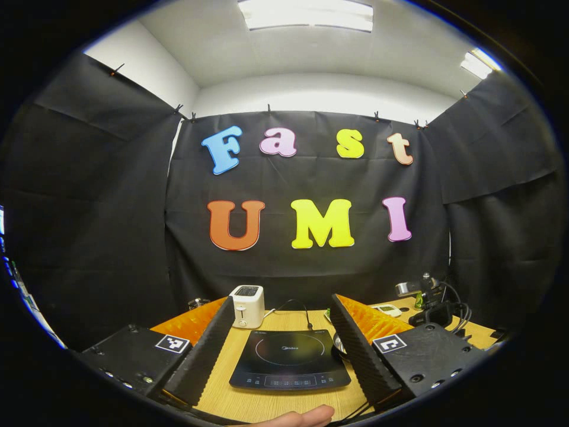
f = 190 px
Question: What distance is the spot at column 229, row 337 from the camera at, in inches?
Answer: 21.1 in

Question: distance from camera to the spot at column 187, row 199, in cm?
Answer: 106.4 cm

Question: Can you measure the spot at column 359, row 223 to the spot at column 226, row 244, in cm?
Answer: 76.7 cm

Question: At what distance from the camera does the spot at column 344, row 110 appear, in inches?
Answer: 53.1 in

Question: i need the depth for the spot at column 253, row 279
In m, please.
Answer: 0.969 m

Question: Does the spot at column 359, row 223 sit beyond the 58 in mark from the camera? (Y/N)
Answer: N

